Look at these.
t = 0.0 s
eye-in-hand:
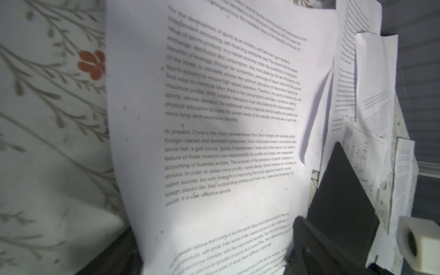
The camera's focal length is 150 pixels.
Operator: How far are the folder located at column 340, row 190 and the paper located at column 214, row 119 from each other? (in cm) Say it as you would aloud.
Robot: Twenty-four centimetres
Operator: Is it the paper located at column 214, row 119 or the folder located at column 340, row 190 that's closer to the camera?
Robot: The paper
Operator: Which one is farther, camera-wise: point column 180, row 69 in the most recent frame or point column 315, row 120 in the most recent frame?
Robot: Point column 315, row 120 in the most recent frame
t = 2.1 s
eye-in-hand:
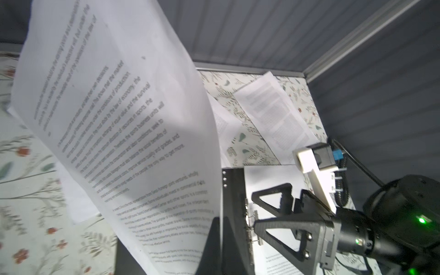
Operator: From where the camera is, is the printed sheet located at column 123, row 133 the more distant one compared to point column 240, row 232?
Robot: No
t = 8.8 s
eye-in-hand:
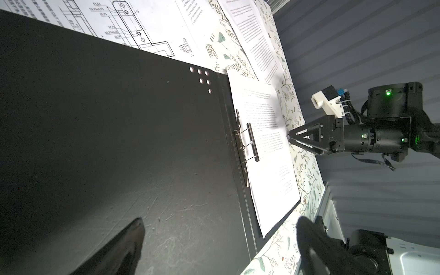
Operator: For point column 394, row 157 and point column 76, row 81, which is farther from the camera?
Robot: Point column 394, row 157
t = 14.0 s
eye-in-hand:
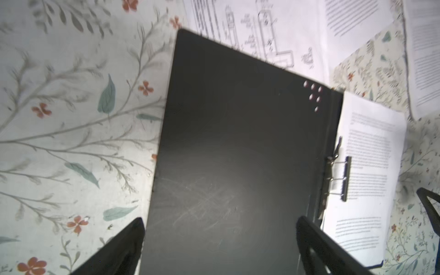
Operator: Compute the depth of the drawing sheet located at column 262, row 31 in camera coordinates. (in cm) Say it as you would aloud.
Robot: Twenty-one centimetres
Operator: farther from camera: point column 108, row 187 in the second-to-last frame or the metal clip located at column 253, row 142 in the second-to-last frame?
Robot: The metal clip located at column 253, row 142 in the second-to-last frame
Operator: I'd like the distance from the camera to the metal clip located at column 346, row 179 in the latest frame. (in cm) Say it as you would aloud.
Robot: Twenty-seven centimetres
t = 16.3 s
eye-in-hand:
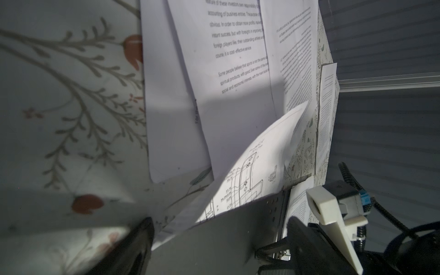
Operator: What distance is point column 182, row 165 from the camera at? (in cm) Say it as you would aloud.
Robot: Eleven centimetres
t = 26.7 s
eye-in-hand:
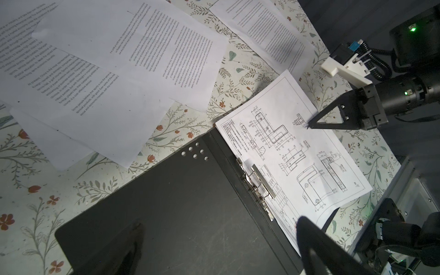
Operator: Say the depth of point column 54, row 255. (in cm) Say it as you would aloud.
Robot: Nineteen centimetres
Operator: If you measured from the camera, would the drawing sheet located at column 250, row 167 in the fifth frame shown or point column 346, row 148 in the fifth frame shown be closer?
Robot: The drawing sheet located at column 250, row 167 in the fifth frame shown
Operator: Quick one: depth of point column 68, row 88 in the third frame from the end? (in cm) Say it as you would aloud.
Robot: Fourteen centimetres
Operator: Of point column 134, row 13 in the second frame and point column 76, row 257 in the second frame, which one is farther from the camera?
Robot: Point column 76, row 257 in the second frame
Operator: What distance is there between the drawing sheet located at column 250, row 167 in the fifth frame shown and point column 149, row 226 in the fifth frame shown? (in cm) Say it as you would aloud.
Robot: Twelve centimetres
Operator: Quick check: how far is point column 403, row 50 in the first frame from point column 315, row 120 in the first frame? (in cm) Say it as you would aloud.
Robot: Thirty-seven centimetres
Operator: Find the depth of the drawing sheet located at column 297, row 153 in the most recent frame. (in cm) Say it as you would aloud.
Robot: Thirty-four centimetres
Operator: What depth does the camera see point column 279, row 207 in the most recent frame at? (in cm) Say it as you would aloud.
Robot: Thirty-one centimetres
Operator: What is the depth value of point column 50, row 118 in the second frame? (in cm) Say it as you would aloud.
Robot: Thirteen centimetres
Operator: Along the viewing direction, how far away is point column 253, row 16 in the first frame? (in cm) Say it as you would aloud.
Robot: Thirteen centimetres
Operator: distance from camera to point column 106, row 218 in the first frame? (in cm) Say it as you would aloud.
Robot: Nine centimetres
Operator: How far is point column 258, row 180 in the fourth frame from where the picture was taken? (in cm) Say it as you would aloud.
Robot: Twenty-one centimetres
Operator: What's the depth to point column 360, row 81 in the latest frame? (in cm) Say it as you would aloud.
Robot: Twenty-seven centimetres
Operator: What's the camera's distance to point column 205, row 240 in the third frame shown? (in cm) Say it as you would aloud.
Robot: Twenty centimetres
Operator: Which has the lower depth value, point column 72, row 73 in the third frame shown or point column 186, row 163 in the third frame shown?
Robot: Point column 72, row 73 in the third frame shown
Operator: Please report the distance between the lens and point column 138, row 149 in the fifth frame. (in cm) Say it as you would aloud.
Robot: Nine centimetres
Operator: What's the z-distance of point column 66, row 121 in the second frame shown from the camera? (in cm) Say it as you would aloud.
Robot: Twelve centimetres
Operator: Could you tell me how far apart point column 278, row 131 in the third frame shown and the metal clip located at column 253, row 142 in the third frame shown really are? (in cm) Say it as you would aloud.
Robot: Seventeen centimetres
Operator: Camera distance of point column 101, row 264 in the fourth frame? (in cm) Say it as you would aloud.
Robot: Six centimetres
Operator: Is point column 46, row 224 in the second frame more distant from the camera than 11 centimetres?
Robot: Yes
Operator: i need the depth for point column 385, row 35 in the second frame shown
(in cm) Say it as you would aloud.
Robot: Forty-eight centimetres
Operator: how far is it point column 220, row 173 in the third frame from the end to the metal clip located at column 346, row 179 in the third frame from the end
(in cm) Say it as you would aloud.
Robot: Twenty-three centimetres
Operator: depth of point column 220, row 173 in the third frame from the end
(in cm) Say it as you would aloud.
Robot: Nineteen centimetres
